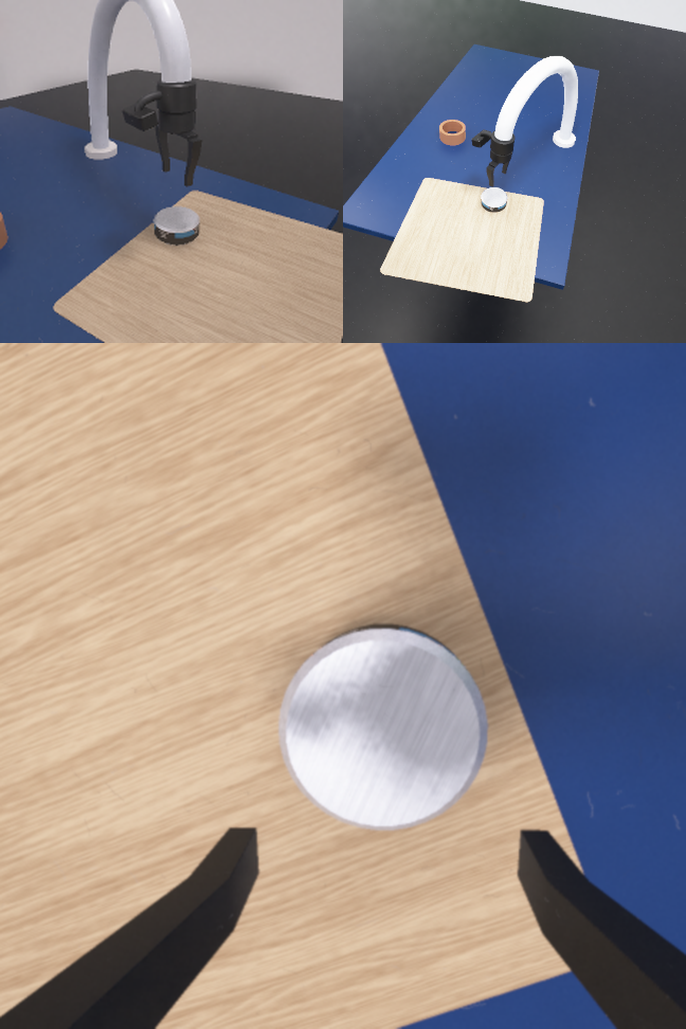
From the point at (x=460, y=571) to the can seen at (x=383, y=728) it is 7.8 cm.
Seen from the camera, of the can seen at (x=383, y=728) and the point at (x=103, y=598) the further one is the point at (x=103, y=598).
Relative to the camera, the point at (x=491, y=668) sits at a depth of 22.1 cm.
